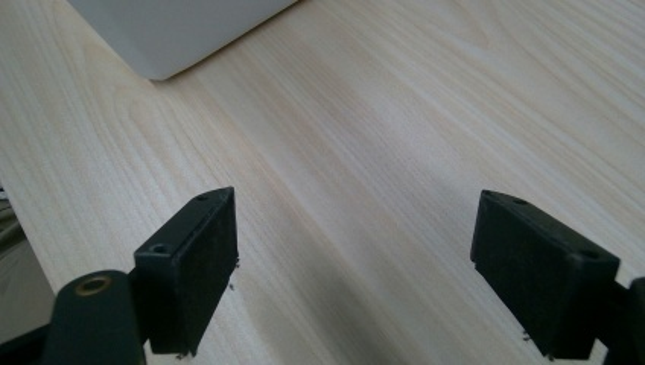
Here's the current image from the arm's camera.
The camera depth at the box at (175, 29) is 151 mm.
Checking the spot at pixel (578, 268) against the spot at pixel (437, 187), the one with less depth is the spot at pixel (578, 268).
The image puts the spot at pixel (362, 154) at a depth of 160 mm.
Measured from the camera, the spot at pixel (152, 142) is 165 mm away.
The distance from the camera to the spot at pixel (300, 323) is 134 mm.
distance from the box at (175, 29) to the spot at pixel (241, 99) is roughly 42 mm
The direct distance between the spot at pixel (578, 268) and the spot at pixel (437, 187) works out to 92 mm.
